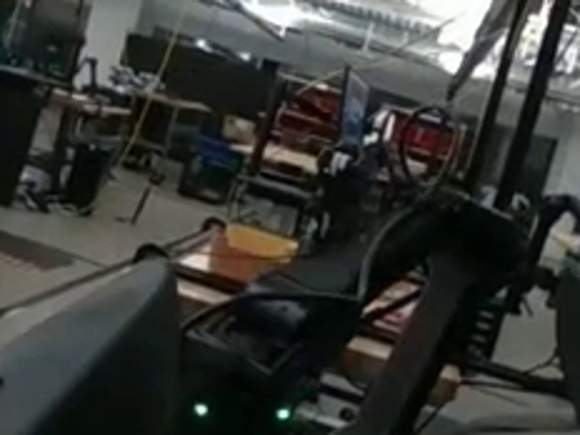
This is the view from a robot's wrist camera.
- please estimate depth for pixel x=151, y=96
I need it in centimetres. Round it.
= 598
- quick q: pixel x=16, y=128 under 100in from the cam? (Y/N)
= N.
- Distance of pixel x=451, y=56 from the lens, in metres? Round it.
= 5.71
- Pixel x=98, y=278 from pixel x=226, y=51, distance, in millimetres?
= 2106
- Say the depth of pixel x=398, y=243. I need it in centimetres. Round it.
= 67
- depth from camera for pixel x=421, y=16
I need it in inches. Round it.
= 223
